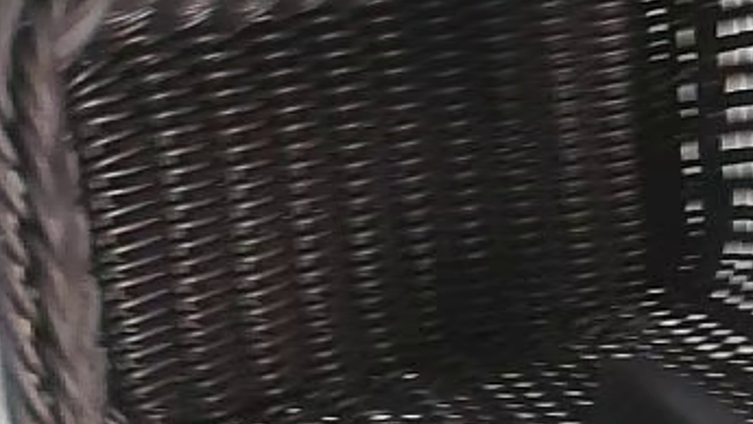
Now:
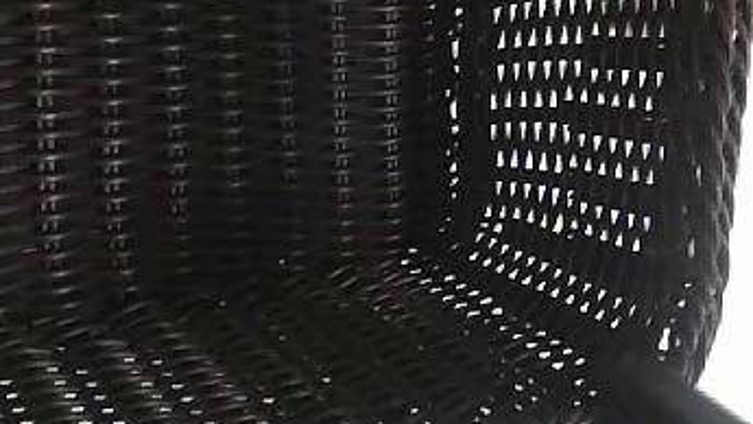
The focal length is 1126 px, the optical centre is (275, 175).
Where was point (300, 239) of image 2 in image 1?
[543, 295]
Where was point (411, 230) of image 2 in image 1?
[653, 272]
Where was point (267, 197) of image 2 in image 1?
[509, 261]
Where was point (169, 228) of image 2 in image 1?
[420, 301]
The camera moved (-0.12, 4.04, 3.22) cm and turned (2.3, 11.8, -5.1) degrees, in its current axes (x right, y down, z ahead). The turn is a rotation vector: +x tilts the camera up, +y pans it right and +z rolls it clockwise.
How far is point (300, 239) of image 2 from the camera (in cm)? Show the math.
In image 1: (543, 295)
Lens distortion: small
Without the rotation = (543, 295) rotated by (-2.3, -11.8, 5.1) degrees = (294, 350)
Shift in y = 350 − 239 = 111 px
Pixels from centre = 350 − 175 = 175 px
Depth = (focal length × move down − pixels from centre × move ahead) / shift = (1126 × 4.04 − 175 × 3.22) / 111 = (4549.04 − 563.5) / 111 = 3985.54 / 111 = 35.9 cm
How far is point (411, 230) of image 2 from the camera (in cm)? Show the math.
In image 1: (653, 272)
Lens distortion: small
Without the rotation = (653, 272) rotated by (-2.3, -11.8, 5.1) degrees = (398, 334)
Shift in y = 334 − 230 = 104 px
Pixels from centre = 334 − 175 = 159 px
Depth = (focal length × move down − pixels from centre × move ahead) / shift = (1126 × 4.04 − 159 × 3.22) / 104 = (4549.04 − 511.98) / 104 = 4037.06 / 104 = 38.8 cm
